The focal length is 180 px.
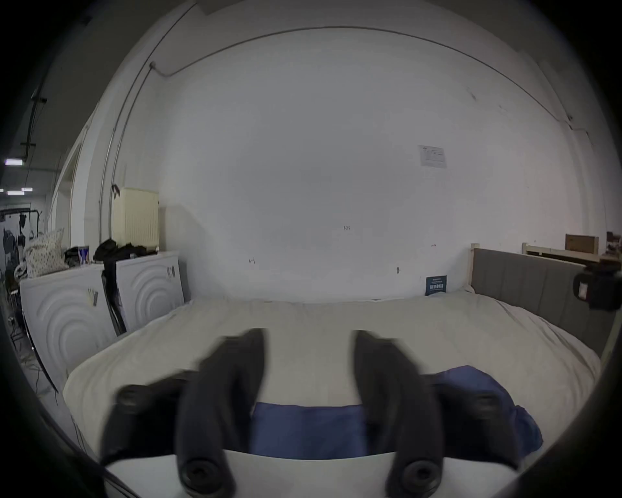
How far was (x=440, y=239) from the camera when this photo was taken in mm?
1078

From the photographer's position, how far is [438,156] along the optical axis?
1.023m

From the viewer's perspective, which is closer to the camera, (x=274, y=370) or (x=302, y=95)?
(x=274, y=370)

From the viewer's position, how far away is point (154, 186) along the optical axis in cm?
131.1

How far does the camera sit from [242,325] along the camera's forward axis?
796 millimetres

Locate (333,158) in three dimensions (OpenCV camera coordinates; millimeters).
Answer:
(144, -605, 1117)

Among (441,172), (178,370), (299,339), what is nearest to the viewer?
(178,370)

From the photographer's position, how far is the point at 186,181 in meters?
1.257

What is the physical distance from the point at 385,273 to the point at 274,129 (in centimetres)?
127.4

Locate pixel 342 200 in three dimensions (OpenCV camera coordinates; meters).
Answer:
(0.196, -0.313, 1.137)

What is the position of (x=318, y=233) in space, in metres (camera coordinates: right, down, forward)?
(0.046, -0.107, 1.170)

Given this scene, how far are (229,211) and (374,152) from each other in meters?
1.092

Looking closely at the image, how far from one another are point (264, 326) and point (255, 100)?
5.274 feet

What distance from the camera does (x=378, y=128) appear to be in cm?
105.7

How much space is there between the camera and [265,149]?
115.9 cm

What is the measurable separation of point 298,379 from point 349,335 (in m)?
0.319

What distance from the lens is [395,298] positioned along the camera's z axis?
1.143 metres

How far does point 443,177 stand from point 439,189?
11.1 cm

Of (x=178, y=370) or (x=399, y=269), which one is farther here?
(x=399, y=269)

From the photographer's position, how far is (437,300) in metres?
0.940

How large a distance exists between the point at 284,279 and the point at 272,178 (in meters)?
0.692

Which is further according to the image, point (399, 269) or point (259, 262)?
point (259, 262)

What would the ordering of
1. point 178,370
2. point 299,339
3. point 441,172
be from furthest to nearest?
point 441,172, point 299,339, point 178,370
